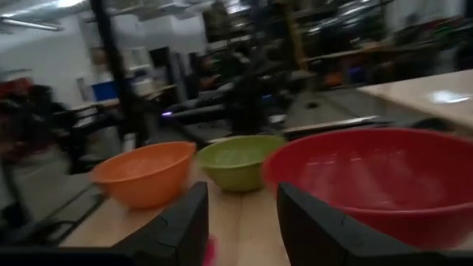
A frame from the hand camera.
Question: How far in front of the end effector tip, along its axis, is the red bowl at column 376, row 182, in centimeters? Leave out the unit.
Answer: 25

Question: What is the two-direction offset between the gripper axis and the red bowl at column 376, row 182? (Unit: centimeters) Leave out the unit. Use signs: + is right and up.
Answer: [23, -13]

